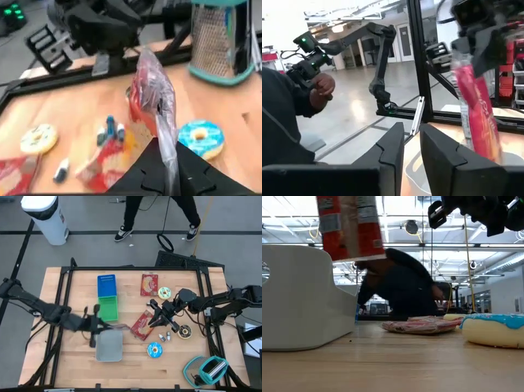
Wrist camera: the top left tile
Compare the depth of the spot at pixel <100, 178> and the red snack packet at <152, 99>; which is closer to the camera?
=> Pretty sure it's the red snack packet at <152, 99>.
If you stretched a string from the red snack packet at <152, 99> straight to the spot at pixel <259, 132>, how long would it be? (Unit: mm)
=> ~381 mm
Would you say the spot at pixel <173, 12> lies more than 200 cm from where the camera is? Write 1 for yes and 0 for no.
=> 0
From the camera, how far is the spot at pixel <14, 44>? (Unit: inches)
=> Maybe 146.8 in.
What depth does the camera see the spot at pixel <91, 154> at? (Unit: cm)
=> 46.1 cm, roughly.
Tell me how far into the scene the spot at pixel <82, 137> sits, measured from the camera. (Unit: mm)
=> 506 mm.
